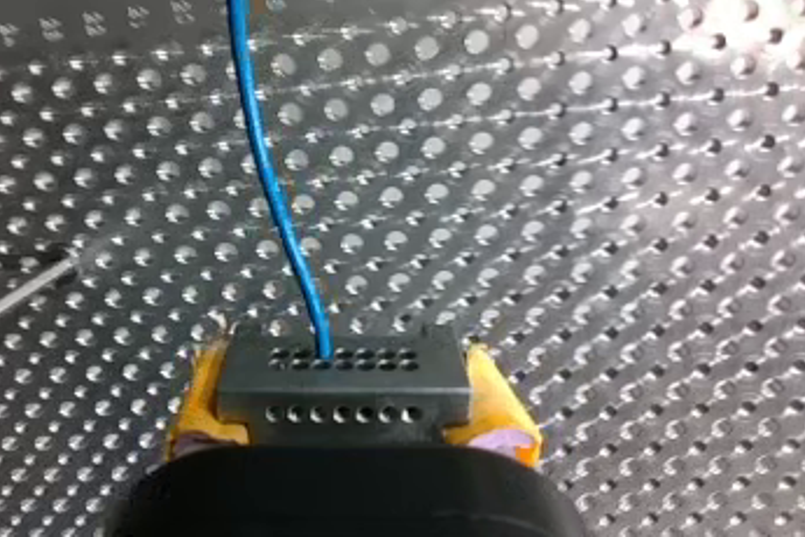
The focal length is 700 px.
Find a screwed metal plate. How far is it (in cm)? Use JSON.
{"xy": [547, 136], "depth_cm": 29.2}
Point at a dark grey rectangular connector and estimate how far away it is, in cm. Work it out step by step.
Location: (379, 395)
Opposite edges: (220, 384), (467, 387)
Apparent span = sqrt((467 - 220)^2 + (387 - 384)^2) = 247 px
True span ≈ 4.0 cm
Distance from the camera = focal length * true span / apparent span = 700 * 4.0 / 247 = 11.3 cm
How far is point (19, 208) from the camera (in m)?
0.337
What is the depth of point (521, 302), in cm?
31.8
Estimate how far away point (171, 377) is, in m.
0.358
